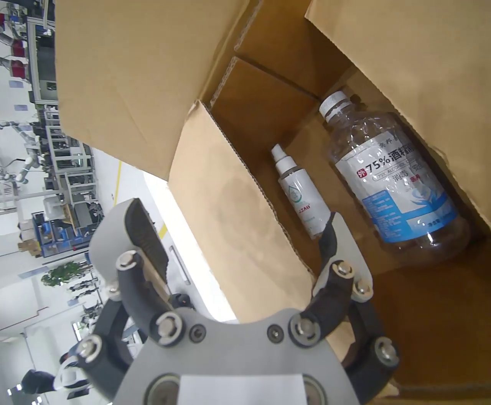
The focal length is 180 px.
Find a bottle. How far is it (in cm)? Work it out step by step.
Location: (312, 211)
Opposite edges: (287, 196), (312, 182)
Span in the image = √((312 - 287)² + (196 - 182)²) = 29 px
Physical span ≈ 3.7 cm
Depth = focal length · physical span / span in the image = 180 · 3.7 / 29 = 23.0 cm
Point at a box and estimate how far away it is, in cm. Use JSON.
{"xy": [418, 62], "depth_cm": 8.5}
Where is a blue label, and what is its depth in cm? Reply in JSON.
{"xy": [396, 227], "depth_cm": 14.4}
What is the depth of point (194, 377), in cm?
4.8
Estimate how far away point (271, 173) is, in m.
0.273
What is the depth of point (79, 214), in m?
4.332
